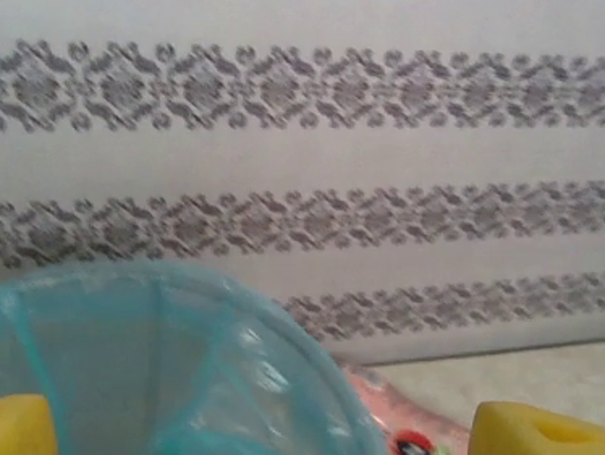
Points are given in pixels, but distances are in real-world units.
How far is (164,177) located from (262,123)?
0.298ft

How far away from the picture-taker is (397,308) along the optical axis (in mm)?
706

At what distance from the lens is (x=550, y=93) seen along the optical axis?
0.574 meters

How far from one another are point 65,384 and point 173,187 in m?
0.192

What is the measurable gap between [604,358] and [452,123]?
42.7 centimetres

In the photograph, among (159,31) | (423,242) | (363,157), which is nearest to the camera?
(159,31)

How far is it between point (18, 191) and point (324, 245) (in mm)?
279

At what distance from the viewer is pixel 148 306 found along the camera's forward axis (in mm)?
384

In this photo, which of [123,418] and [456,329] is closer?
[123,418]

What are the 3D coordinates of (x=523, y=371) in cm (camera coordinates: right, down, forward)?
(25.7, 16.8, 77.0)

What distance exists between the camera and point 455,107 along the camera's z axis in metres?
0.553

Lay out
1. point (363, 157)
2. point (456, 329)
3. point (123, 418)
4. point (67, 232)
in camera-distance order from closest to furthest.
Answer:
point (123, 418) < point (67, 232) < point (363, 157) < point (456, 329)

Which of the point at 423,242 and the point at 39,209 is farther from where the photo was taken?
the point at 423,242

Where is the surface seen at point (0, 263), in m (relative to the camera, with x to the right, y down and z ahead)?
(-0.251, 0.030, 0.514)

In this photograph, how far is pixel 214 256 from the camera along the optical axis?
58.0 centimetres

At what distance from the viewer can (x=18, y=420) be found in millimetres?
81

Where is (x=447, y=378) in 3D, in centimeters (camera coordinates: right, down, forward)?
(16.3, 17.0, 74.1)

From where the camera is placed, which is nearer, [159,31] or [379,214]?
[159,31]

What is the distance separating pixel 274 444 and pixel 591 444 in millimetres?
264

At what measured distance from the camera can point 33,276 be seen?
37.2 centimetres

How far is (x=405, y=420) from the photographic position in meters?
0.615

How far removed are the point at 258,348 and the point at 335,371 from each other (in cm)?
4.6

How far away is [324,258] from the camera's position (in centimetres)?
62.4
